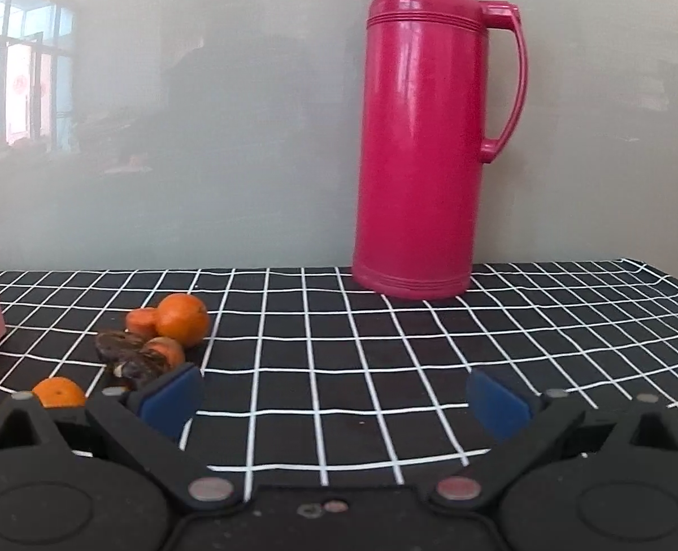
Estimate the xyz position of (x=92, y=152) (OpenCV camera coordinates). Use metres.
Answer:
(-0.304, -0.150, 0.438)

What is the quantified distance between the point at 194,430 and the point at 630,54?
74.6 centimetres

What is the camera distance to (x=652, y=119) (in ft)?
1.694

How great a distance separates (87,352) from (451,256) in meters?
0.351

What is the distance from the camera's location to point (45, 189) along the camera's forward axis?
441mm

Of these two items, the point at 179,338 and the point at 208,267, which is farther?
the point at 208,267

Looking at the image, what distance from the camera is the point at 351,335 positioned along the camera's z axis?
34.9 cm

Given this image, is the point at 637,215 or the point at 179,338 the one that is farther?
the point at 637,215

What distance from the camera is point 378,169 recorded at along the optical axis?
409 mm

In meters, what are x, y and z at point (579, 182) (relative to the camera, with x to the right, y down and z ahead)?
(0.355, -0.135, 0.536)

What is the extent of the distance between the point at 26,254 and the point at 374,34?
52.3 cm

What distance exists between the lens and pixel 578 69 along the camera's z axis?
47.8 centimetres

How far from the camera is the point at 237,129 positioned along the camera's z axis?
0.458m

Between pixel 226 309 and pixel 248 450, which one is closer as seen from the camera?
pixel 248 450

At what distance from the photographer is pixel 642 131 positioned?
1.710 feet

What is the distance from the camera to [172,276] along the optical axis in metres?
0.447

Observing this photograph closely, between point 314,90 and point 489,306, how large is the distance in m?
0.309

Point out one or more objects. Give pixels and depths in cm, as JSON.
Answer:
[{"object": "tall pink thermos jug", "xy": [421, 128], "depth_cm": 37.6}]
